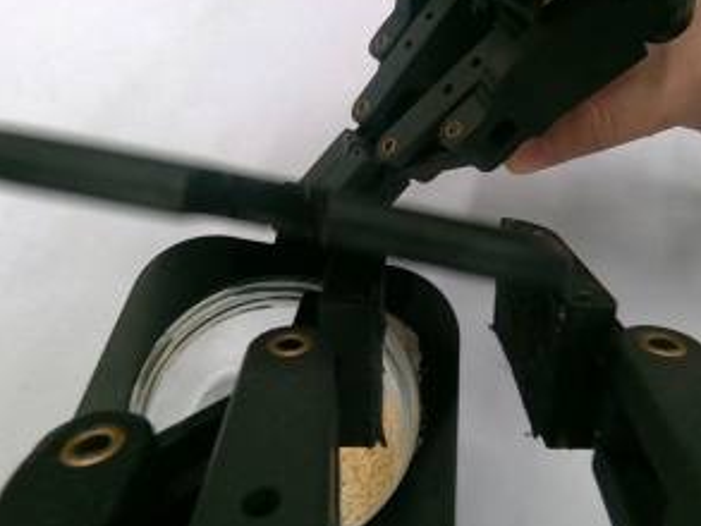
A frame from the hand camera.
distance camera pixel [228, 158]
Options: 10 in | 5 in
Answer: 10 in
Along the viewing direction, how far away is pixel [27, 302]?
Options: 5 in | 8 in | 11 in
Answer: 8 in
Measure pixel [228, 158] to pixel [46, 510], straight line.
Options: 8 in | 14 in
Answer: 8 in
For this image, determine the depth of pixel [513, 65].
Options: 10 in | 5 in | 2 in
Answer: 5 in
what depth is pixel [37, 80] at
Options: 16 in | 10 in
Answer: 10 in
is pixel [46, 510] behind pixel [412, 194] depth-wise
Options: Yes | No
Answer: No
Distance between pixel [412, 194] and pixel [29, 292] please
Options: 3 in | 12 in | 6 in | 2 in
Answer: 6 in
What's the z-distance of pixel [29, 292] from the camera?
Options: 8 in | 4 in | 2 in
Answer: 8 in
